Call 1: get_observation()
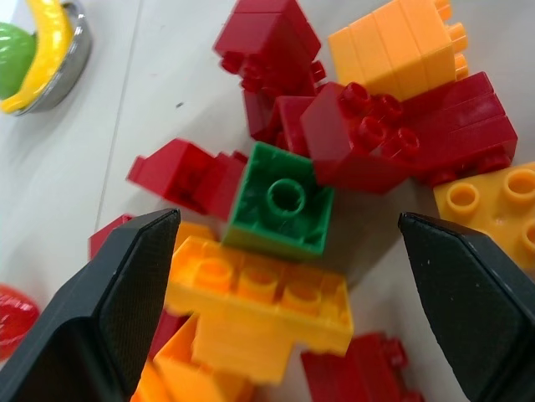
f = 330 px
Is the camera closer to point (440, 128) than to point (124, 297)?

no

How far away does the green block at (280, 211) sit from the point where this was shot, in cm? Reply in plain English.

Somewhere near 10.3 centimeters.

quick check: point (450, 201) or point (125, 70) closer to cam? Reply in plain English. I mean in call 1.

I'd say point (450, 201).

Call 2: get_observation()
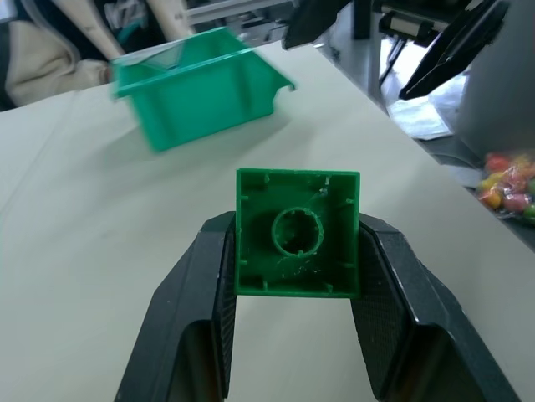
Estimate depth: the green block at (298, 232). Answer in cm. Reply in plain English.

8.7 centimeters or so.

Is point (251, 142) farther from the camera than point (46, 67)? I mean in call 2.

no

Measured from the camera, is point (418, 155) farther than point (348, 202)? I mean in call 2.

yes

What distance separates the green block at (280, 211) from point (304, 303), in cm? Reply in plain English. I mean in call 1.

Best guess: 2.9 centimeters.

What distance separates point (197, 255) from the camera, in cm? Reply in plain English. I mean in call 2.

I'd say 6.9 centimeters.

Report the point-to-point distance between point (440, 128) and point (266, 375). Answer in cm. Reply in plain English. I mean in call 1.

Around 9.8 centimeters.

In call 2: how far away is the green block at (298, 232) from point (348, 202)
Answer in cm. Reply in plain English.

Looks like 1.5 centimeters.

